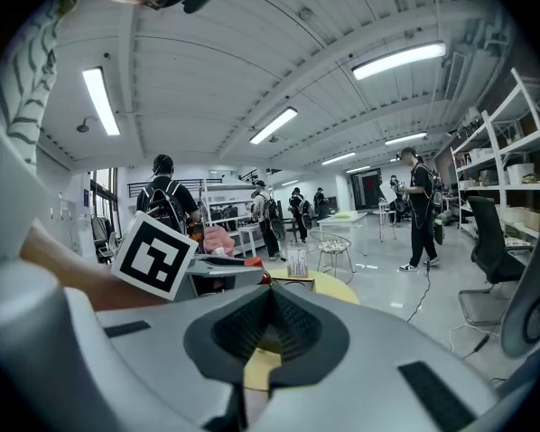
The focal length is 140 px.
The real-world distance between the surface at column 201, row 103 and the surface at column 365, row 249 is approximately 148.2 in.
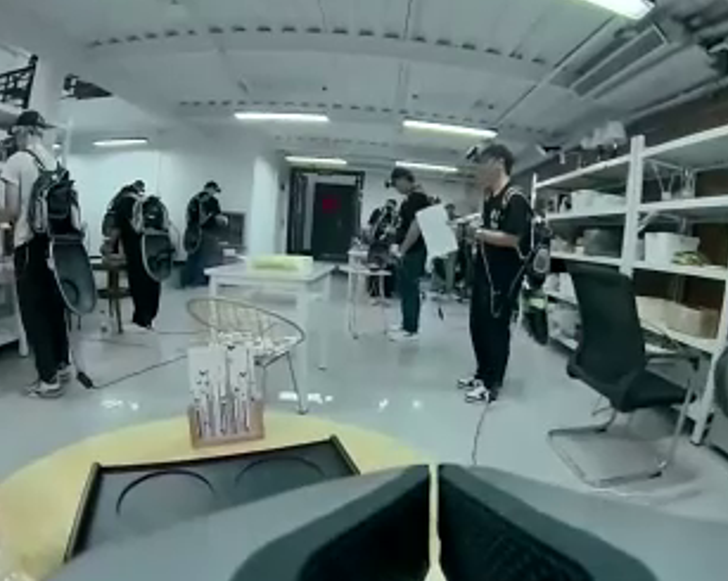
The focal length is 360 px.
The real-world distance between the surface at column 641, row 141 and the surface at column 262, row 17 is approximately 132.2 in.
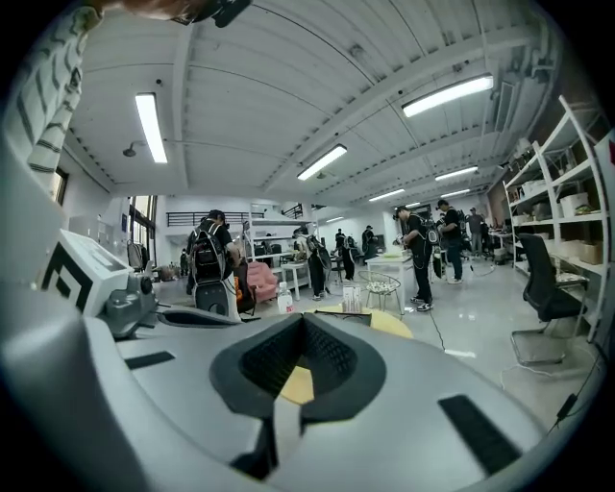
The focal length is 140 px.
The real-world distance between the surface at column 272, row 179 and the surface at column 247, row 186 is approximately 33.5 in.
